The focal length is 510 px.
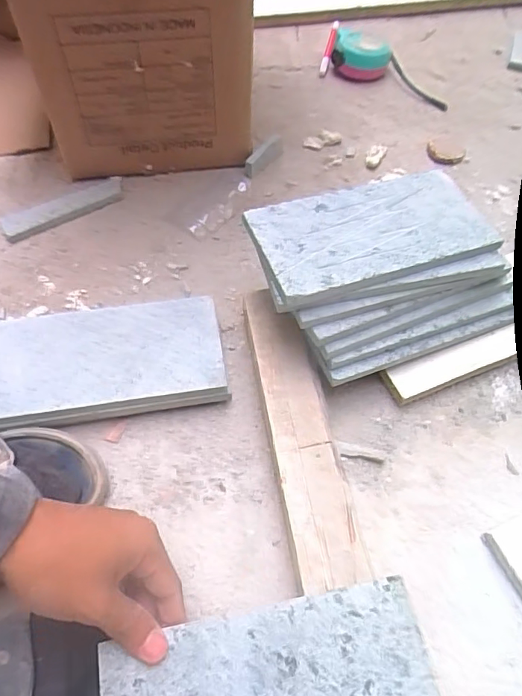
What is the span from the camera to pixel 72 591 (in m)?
0.266

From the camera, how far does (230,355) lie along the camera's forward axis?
49.1cm

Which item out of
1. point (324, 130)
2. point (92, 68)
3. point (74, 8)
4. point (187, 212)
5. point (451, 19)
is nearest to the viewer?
point (74, 8)

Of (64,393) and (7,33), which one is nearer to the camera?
(64,393)

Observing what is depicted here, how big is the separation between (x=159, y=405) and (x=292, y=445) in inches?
4.86

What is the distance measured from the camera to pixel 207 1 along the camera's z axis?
45.6 cm

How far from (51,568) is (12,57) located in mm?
766

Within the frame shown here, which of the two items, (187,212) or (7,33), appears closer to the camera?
(187,212)

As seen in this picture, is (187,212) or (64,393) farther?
(187,212)

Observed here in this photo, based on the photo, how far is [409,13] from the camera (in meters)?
0.824

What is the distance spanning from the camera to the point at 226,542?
0.401 metres

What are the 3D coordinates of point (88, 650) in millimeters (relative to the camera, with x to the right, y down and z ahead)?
(-114, 199, 336)

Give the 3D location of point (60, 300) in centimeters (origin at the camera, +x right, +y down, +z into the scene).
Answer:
(-20.3, -4.8, 51.9)

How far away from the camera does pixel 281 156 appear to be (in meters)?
0.633

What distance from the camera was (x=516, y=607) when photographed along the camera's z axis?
0.381m

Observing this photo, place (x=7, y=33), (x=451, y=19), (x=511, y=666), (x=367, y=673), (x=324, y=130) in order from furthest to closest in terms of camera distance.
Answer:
1. (x=451, y=19)
2. (x=7, y=33)
3. (x=324, y=130)
4. (x=511, y=666)
5. (x=367, y=673)

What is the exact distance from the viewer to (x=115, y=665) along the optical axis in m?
0.300

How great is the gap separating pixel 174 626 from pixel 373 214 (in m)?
0.343

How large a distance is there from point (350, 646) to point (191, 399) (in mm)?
219

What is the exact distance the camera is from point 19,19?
17.95 inches

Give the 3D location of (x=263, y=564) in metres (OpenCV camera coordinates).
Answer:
(0.002, 0.167, 0.394)

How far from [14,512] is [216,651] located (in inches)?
5.89

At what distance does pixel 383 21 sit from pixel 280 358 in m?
0.672
